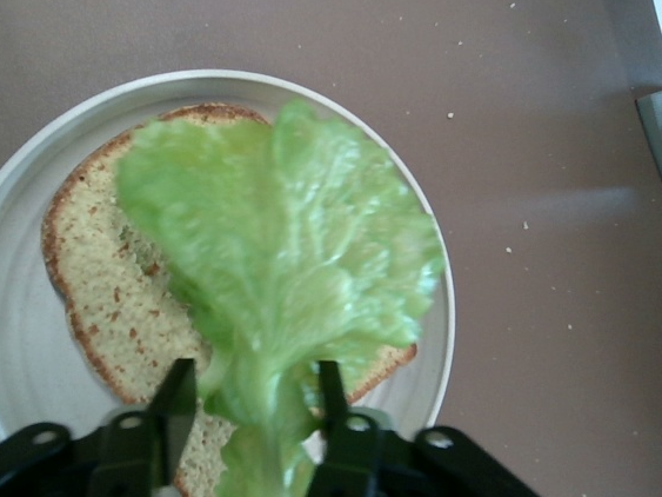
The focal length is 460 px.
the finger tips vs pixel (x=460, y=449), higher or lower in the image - Higher.
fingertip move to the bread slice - Left by 4.7 centimeters, up by 2.1 centimeters and forward by 0.4 centimeters.
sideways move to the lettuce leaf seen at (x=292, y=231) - Right by 1.2 centimeters.
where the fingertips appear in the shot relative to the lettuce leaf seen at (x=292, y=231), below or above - Below.
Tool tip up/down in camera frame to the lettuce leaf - Up.
